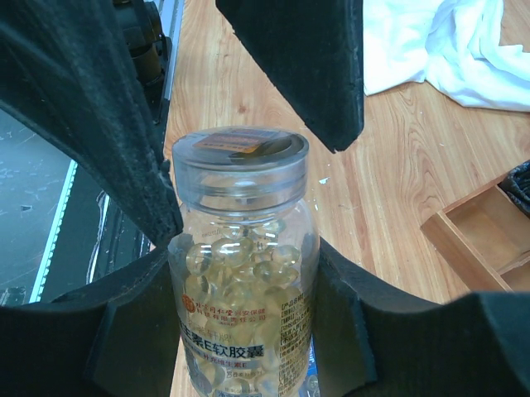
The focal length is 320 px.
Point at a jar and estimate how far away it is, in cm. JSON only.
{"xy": [243, 256], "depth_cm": 8.7}
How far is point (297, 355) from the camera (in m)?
0.11
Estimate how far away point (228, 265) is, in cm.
8.7
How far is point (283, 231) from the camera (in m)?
0.09
